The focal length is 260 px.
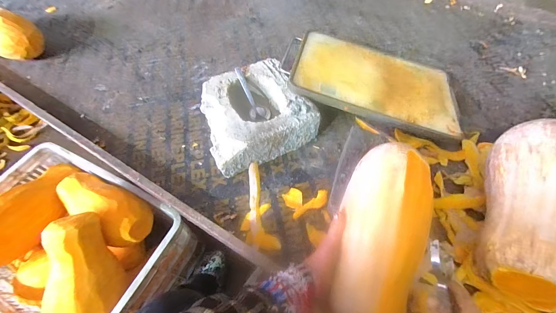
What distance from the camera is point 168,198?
562 millimetres

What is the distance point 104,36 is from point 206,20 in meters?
0.40

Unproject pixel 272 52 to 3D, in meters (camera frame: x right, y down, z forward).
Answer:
(-0.018, -0.356, 0.893)

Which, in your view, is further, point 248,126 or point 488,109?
point 488,109

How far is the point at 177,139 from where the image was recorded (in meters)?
0.69

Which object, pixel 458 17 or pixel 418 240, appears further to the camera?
pixel 458 17

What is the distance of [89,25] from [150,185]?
909 mm

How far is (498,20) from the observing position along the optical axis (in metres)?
0.97

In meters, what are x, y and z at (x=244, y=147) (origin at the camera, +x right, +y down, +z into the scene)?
(-0.071, -0.018, 0.556)

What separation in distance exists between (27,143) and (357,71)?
4.520 ft

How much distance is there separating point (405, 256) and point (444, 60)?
748 mm

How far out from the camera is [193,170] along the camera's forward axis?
0.64 m

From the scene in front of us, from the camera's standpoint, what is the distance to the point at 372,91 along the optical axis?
2.187 feet

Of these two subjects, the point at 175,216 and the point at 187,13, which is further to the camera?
the point at 187,13

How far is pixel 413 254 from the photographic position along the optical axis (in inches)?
15.43

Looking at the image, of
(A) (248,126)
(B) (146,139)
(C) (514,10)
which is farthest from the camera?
(C) (514,10)

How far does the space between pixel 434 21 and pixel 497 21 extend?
0.749ft

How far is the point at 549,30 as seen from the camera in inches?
37.97

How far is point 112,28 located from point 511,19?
152.8 centimetres

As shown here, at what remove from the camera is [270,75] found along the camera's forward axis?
2.195 feet

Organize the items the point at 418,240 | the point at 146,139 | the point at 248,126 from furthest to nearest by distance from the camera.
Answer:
the point at 146,139
the point at 248,126
the point at 418,240

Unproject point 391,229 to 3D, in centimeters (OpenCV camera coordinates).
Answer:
(17.0, 10.9, 38.9)

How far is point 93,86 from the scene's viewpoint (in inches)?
31.69
